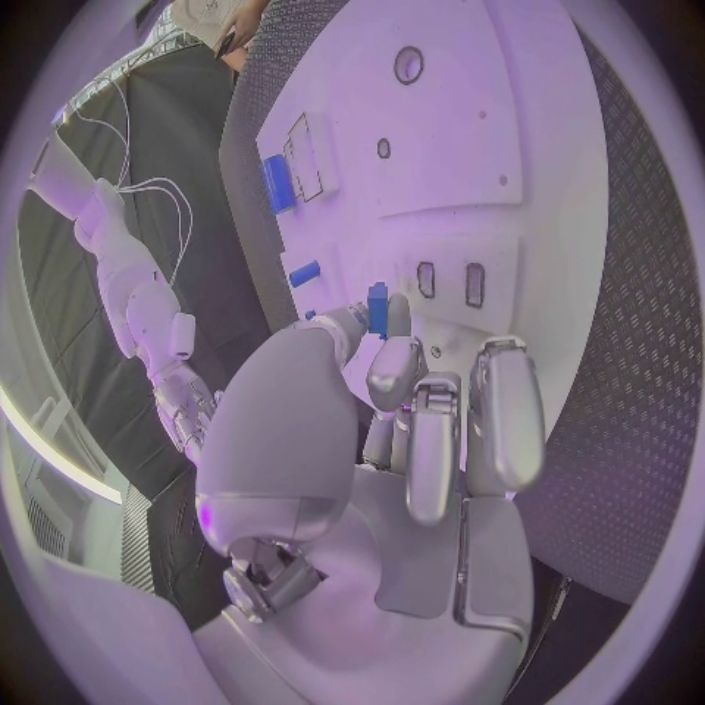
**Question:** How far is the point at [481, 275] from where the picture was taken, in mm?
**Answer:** Around 104 mm.

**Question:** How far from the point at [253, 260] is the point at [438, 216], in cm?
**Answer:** Around 52.4 cm.

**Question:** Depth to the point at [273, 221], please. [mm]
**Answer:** Around 303 mm.

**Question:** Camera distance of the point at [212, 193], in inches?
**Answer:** Around 25.9 in.

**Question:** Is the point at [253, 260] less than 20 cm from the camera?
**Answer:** No.

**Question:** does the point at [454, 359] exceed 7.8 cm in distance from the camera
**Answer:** Yes.

